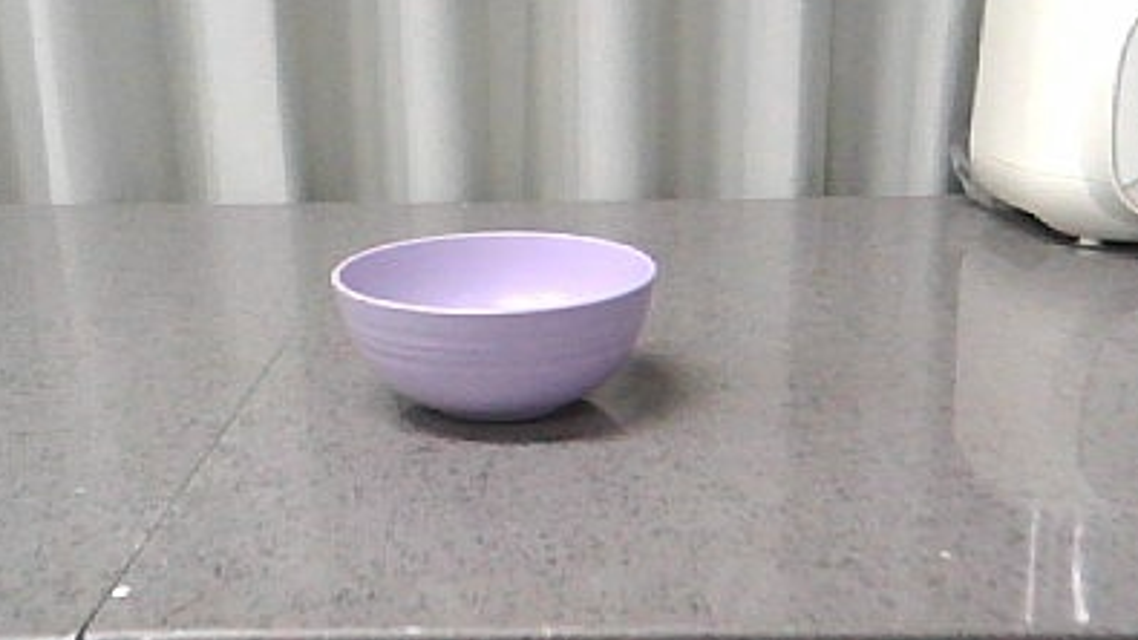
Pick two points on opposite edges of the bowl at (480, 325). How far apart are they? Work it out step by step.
Real size ≈ 11.5 cm
Edge pixels: (347, 325), (641, 325)
Apparent size = 641 − 347 = 294 px
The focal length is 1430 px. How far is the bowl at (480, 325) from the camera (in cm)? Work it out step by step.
Depth = focal length × real size ÷ apparent size = 1430 × 11.5 ÷ 294 = 55.9 cm
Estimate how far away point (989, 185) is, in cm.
91.5
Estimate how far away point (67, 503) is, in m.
0.51
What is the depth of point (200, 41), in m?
1.00
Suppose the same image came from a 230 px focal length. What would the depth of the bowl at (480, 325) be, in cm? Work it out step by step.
Depth = focal length × real size ÷ apparent size = 230 × 11.5 ÷ 294 = 9.0 cm
